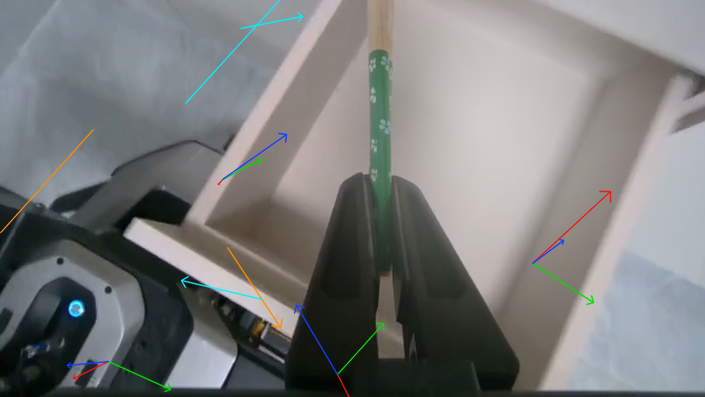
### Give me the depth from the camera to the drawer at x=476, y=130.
Approx. 46.8 centimetres

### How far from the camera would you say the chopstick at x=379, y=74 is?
Approx. 12.1 centimetres

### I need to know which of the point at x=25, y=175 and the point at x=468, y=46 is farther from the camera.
The point at x=25, y=175

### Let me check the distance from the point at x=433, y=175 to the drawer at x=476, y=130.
Approx. 8.1 centimetres

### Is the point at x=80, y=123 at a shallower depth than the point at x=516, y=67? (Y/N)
N

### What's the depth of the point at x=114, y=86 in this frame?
Approx. 90.9 centimetres

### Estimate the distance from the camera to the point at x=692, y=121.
Approx. 36.6 centimetres

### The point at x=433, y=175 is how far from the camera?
Approx. 46.5 centimetres

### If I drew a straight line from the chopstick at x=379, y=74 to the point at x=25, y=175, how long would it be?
Approx. 115.6 centimetres

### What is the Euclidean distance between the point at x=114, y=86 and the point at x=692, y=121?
Approx. 111.1 centimetres

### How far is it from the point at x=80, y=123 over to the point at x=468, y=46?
Approx. 94.4 centimetres

